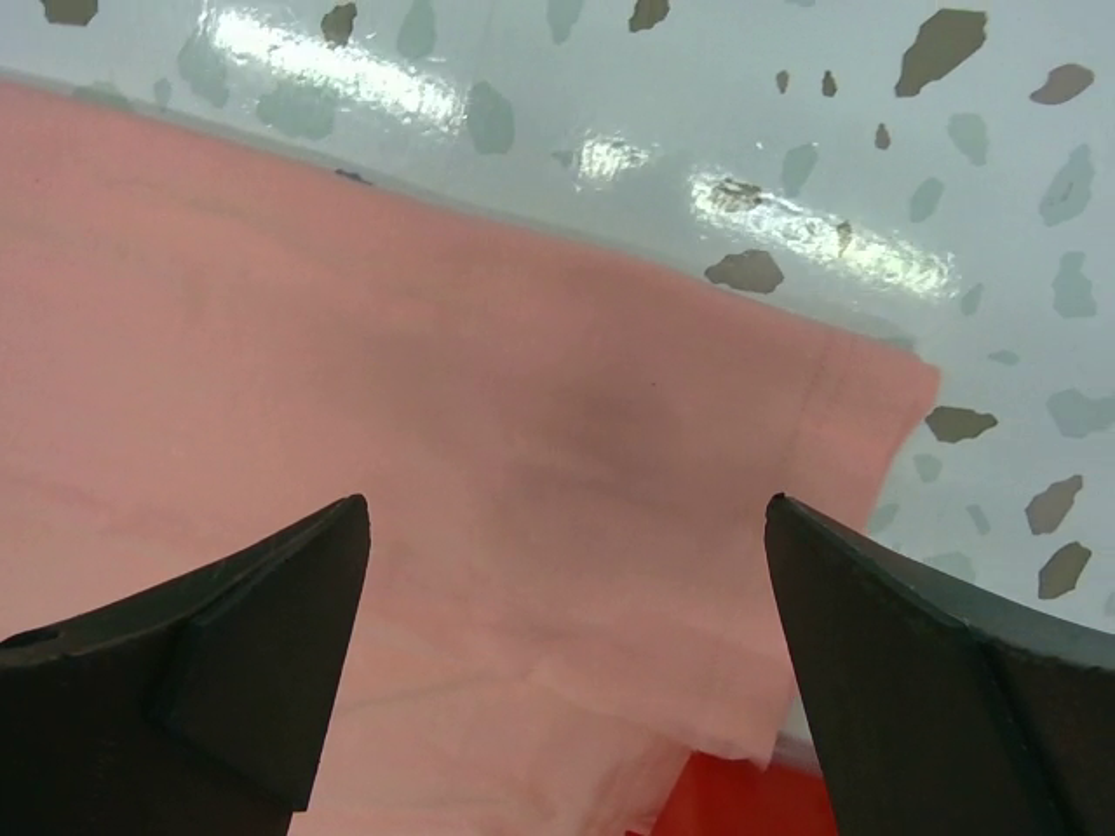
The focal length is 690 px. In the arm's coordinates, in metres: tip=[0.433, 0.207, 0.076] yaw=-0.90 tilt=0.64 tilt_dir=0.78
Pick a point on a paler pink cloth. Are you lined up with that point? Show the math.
Paler pink cloth: pixel (575, 422)
Spot straight below the gripper: (583, 438)
Gap right in the image ≈ -0.002 m
Gap up in the image ≈ 0.005 m
Image right, in the arm's axes = (cos(yaw), sin(yaw)) = (cos(-0.90), sin(-0.90)) = (0.622, -0.783)
Image up, in the arm's axes = (-sin(yaw), cos(yaw)) = (0.783, 0.622)
Move = gap right × image right + gap up × image up = -0.002 × (0.622, -0.783) + 0.005 × (0.783, 0.622) = (0.003, 0.005) m
Target = tip + move = (0.433, 0.207) + (0.003, 0.005) = (0.436, 0.212) m
Length of the move = √(0.003² + 0.005²) = 0.006 m
Lined up (within 0.02 m)? 0.006 < 0.02, so yes
